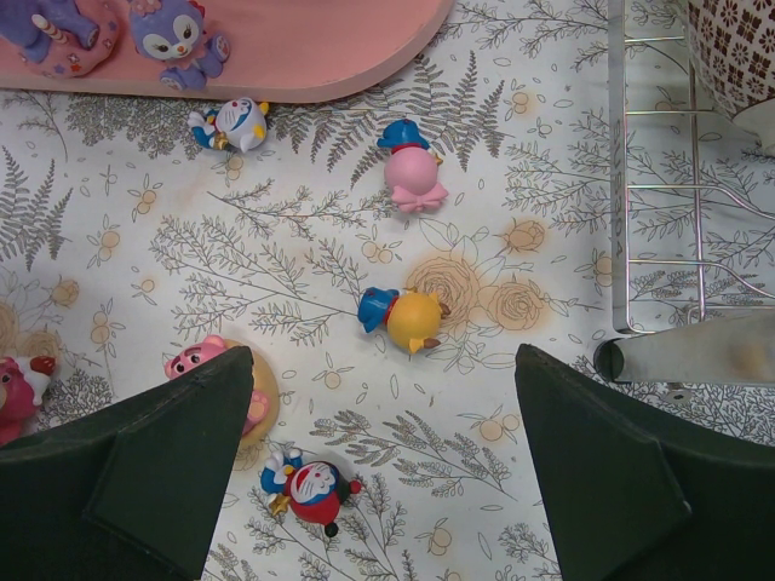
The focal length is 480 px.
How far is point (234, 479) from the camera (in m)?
0.263
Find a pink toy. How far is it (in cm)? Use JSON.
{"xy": [26, 375], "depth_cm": 27.2}
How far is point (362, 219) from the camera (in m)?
0.279
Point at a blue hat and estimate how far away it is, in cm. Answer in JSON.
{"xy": [402, 132], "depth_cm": 26.2}
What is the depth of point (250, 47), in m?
0.278
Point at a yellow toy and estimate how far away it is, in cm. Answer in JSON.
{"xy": [413, 315], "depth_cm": 23.7}
